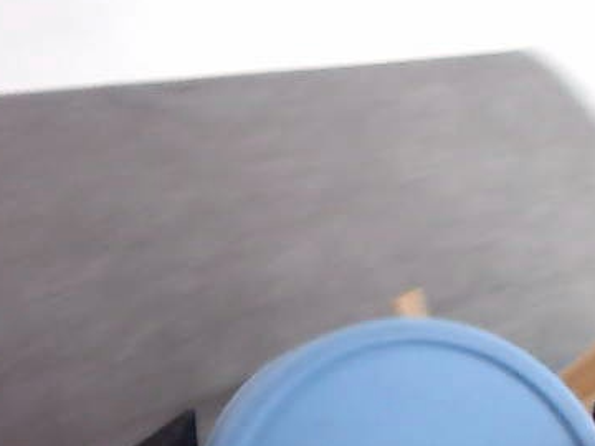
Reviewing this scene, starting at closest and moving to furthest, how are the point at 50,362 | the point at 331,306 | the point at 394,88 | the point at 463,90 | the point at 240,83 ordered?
the point at 50,362 → the point at 331,306 → the point at 240,83 → the point at 394,88 → the point at 463,90

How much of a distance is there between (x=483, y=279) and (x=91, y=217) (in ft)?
1.12

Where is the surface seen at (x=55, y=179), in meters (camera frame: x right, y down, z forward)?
(-0.172, -0.031, 0.570)

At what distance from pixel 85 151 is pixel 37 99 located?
0.06m

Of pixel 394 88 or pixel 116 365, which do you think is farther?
pixel 394 88

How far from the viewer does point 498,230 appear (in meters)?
0.73

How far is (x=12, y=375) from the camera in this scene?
1.508ft

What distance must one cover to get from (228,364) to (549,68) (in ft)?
2.31

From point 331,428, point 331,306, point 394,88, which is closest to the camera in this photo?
point 331,428

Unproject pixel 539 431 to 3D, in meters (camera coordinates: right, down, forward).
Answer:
(0.032, 0.028, 0.097)

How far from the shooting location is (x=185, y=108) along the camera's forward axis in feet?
2.21

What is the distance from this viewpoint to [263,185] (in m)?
0.65

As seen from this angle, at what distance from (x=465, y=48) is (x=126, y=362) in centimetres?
60.3

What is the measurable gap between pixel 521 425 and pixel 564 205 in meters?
0.76

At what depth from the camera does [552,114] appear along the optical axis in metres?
0.93

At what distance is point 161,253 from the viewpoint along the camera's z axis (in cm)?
55.9

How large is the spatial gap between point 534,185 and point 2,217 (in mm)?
536

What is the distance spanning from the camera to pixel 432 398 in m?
0.10

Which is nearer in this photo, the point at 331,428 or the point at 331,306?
the point at 331,428

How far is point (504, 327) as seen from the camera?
0.64 meters

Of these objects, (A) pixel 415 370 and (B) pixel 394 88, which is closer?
(A) pixel 415 370

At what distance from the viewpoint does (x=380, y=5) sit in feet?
2.47

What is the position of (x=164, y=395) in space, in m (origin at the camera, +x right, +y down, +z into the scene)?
(-0.083, 0.109, 0.485)
